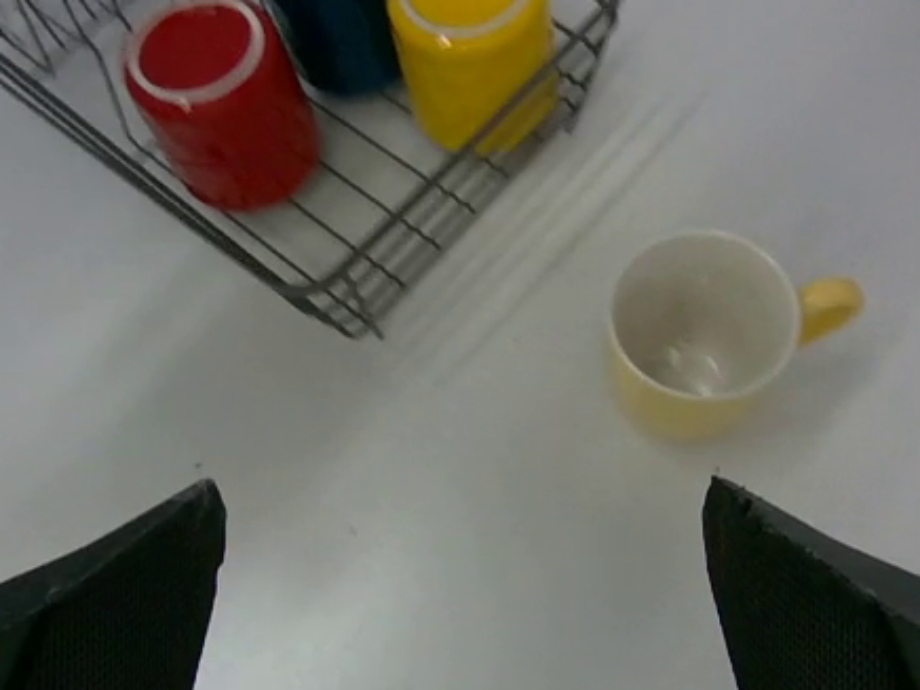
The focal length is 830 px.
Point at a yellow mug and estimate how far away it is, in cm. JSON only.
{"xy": [712, 319], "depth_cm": 40.0}
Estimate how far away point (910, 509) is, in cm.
40.8
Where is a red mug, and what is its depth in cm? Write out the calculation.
Position in the image: (209, 77)
Edges: (159, 141), (291, 66)
Size in the image = sqrt((291 - 159)^2 + (141 - 66)^2) = 152 px
Real size: about 7.9 cm
Distance = focal length * real size / size in the image = 830 * 7.9 / 152 = 43.1 cm
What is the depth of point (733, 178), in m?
0.482
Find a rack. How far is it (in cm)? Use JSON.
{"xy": [387, 188], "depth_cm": 50.0}
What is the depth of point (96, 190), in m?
0.524
